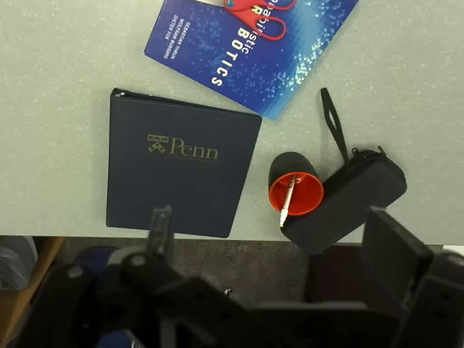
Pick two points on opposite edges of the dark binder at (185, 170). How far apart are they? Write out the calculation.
True size ≈ 25.9 cm
Opposite edges: (109, 156), (243, 182)
Size in the image = √((243 - 109)² + (182 - 156)²) = 136 px
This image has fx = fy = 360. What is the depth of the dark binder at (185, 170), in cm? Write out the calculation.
Distance = focal length · true size / size in the image = 360 · 25.9 / 136 = 68.6 cm
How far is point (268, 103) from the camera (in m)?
0.576
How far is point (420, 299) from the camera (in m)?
0.090
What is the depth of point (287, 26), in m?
0.513
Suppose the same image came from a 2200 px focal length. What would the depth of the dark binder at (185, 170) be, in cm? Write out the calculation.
Distance = focal length · true size / size in the image = 2200 · 25.9 / 136 = 419.0 cm
